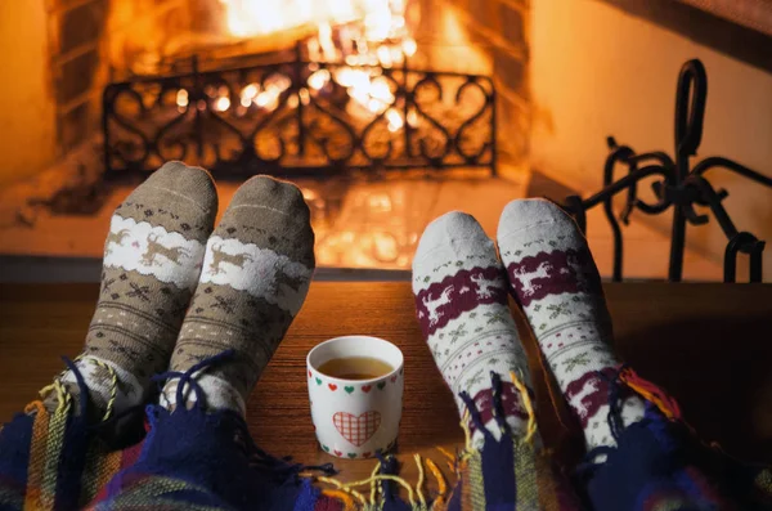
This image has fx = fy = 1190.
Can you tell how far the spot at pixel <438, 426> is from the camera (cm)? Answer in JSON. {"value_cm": 100.4}
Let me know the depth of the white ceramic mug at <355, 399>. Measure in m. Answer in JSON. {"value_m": 0.919}
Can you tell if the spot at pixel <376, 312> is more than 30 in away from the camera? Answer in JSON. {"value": true}
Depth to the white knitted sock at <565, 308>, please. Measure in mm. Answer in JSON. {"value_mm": 1058}
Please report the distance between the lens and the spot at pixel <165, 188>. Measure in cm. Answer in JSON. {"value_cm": 115.9}
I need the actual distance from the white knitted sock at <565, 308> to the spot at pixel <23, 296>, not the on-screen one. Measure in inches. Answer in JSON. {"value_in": 21.7}
